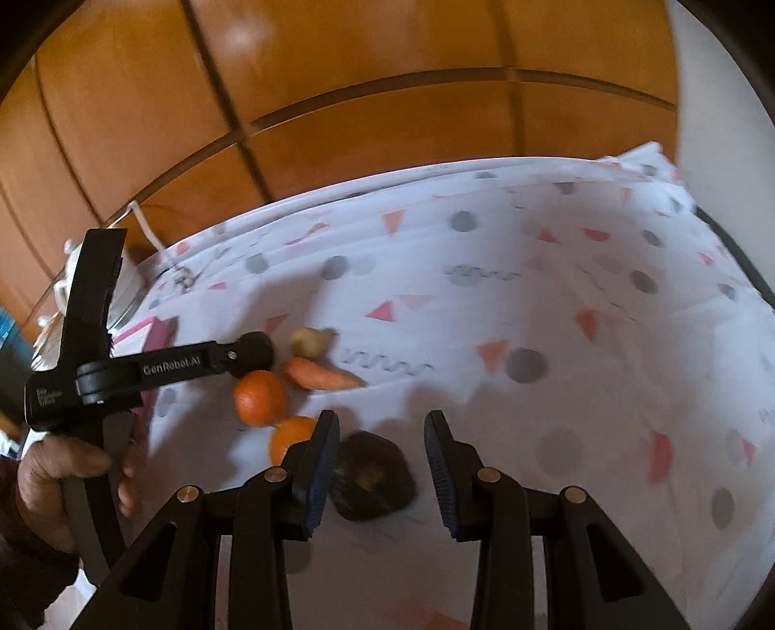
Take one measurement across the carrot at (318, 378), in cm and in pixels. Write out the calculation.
Physical size: about 4.7 cm
Endpoints: (283, 365), (346, 389)
Apparent size = sqrt((346 - 283)^2 + (389 - 365)^2) = 67 px
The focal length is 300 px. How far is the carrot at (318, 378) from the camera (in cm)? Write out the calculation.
Depth = focal length * physical size / apparent size = 300 * 4.7 / 67 = 21.0 cm
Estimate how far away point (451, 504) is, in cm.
7.1
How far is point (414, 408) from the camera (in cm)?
18.4
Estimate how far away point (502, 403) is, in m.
0.171
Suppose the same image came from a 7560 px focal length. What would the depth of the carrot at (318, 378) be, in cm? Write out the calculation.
Depth = focal length * physical size / apparent size = 7560 * 4.7 / 67 = 530.3 cm
